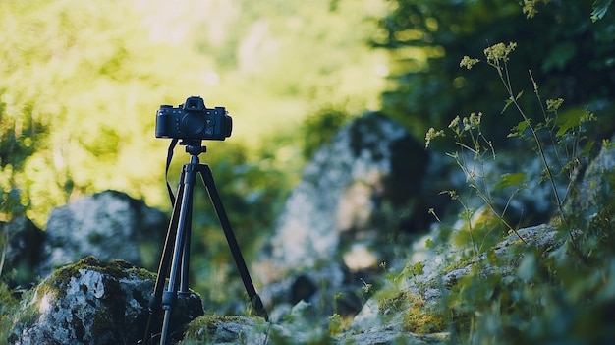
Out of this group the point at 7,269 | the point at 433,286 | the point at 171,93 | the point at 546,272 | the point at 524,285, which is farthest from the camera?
the point at 171,93

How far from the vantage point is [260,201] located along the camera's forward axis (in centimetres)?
1035

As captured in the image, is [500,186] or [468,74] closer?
[500,186]

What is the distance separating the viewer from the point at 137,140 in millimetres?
8672

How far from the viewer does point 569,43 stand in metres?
5.88

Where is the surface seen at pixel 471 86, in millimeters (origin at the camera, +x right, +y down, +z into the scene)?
(1884, -984, 7465)

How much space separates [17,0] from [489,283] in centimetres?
771

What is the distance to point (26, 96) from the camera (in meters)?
6.89

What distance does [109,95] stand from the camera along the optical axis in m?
8.28

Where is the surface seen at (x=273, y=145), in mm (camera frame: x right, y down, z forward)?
(-763, -598, 14602)

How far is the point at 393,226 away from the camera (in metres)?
6.74

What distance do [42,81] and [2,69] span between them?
0.45m

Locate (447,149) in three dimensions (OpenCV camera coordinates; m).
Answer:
(1.79, -0.29, 8.29)

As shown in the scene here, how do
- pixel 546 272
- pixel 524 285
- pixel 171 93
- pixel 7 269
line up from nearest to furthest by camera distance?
1. pixel 524 285
2. pixel 546 272
3. pixel 7 269
4. pixel 171 93

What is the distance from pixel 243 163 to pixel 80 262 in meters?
8.66

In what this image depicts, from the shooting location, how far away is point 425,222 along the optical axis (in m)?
7.20

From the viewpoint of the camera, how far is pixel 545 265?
2447 millimetres

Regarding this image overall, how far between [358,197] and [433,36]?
82.6 inches

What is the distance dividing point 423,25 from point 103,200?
13.7ft

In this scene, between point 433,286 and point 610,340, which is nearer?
point 610,340

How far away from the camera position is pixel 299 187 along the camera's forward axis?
304 inches

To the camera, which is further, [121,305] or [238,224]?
[238,224]

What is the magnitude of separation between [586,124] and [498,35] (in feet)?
6.72
